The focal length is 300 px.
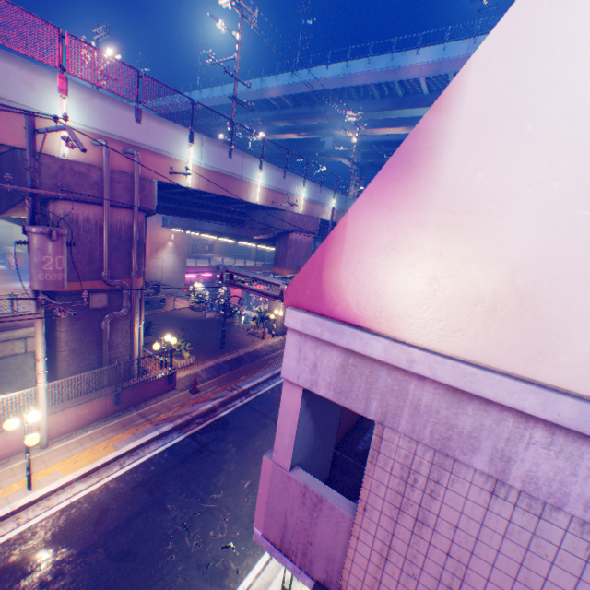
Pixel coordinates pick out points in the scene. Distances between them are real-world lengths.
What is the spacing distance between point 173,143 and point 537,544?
15.8 metres

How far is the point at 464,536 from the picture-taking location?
230 centimetres

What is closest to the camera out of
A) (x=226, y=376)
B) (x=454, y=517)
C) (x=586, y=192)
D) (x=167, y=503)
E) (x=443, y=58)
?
(x=586, y=192)

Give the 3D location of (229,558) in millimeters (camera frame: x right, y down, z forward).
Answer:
(-1667, 6657, 7461)

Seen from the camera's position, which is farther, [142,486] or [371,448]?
[142,486]

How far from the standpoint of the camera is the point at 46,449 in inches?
378

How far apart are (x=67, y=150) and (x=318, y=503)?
510 inches

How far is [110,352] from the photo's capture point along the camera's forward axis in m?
12.4

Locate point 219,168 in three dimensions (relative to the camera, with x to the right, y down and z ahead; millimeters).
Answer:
(-3968, -6694, 15578)

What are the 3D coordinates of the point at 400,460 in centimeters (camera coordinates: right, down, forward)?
(90, 141, 252)

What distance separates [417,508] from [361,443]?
3.23 metres

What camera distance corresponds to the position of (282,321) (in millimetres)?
21766

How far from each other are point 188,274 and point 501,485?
41502mm

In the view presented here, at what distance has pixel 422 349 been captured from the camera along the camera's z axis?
2277mm

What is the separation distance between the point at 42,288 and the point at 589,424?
10246 millimetres

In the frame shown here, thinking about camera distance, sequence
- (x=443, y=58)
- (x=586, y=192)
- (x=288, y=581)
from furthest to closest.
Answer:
1. (x=443, y=58)
2. (x=288, y=581)
3. (x=586, y=192)

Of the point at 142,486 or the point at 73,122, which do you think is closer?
the point at 142,486

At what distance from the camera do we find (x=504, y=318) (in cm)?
201

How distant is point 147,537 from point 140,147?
44.0ft

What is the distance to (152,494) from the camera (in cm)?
883

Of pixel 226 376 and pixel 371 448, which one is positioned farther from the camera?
pixel 226 376

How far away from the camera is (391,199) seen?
2.35 meters

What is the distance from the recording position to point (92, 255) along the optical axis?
36.0 ft
